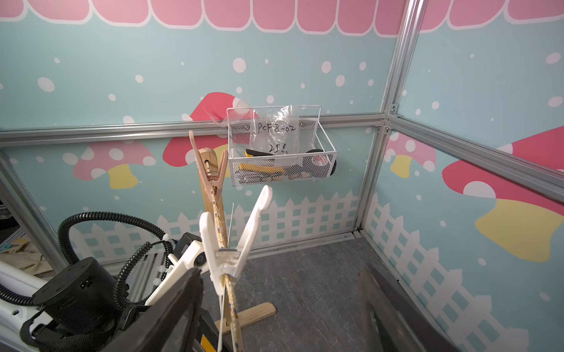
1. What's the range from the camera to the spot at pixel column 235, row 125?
I'd estimate 50.9 cm.
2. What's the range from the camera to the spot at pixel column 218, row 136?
I'd estimate 54.6 cm.
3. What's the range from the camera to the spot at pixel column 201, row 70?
I'd estimate 47.1 cm.
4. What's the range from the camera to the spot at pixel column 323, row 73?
I'd estimate 53.9 cm.
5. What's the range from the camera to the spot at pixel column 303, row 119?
I'd estimate 54.4 cm.
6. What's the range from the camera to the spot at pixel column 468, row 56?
I'd estimate 41.9 cm.
